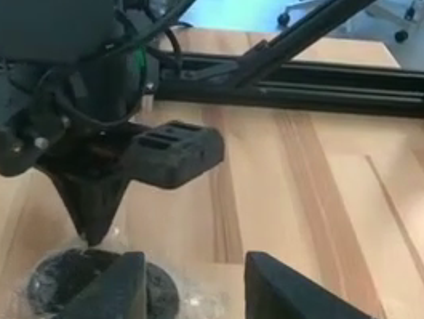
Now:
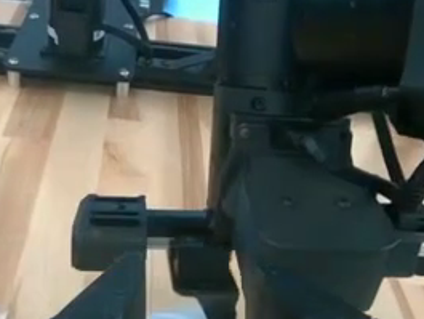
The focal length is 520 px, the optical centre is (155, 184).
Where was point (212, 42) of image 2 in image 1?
[235, 51]
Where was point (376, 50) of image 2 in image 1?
moved
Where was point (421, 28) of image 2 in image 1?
moved
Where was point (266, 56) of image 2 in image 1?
moved
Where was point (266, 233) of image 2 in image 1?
moved
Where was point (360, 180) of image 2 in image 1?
moved
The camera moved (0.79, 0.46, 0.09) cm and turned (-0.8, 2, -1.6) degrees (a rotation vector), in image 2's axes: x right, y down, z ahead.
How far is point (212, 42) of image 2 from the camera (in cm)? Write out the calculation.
In image 1: (235, 51)
Lens distortion: small
With the camera's turn undone = (235, 51) rotated by (0.8, -2, 1.6) degrees = (221, 46)
Parallax in x = 221 - 212 = 9 px, too small to triangulate
Depth ≈ 61.9 cm
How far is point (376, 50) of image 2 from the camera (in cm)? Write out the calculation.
In image 1: it moved, so can't triangulate
Depth ≈ 15.8 cm
